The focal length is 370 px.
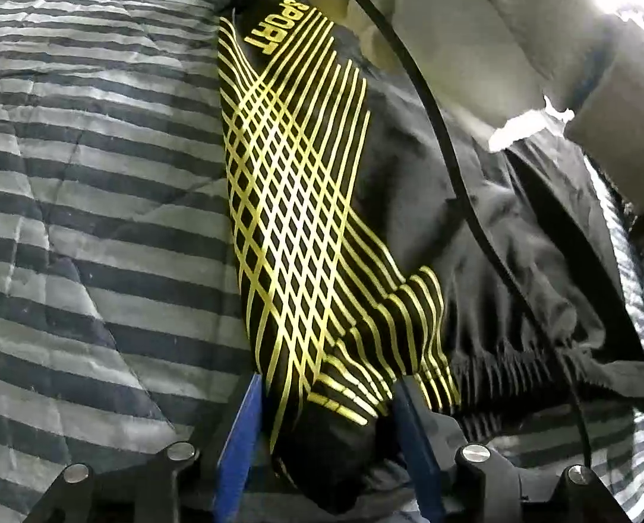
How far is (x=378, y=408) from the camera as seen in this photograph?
0.397ft

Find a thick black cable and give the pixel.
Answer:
(452, 166)

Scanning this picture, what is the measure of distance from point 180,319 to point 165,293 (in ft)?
0.038

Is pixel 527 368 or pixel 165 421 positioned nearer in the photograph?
pixel 165 421

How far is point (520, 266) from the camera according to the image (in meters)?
0.217

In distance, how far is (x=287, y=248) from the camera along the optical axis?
14.9 centimetres

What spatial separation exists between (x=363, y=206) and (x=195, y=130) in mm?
94

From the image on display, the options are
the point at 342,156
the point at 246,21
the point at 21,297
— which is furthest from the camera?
the point at 246,21

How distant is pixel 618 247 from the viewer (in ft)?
1.240

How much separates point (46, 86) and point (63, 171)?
71 millimetres

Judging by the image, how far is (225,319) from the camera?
0.438ft

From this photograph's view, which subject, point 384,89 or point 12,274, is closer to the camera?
point 12,274

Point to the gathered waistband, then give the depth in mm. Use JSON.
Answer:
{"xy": [523, 356], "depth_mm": 175}

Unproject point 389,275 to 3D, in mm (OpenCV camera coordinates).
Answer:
(31, 6, 165)

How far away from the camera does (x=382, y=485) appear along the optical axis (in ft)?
0.393

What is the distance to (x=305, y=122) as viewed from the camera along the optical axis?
19.6 cm

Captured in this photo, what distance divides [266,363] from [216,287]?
0.036 meters

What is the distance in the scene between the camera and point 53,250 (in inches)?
4.52

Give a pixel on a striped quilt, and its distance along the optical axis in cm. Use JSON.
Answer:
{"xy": [30, 190], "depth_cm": 11.9}

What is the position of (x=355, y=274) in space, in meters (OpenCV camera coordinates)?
(0.015, 0.006, 0.159)
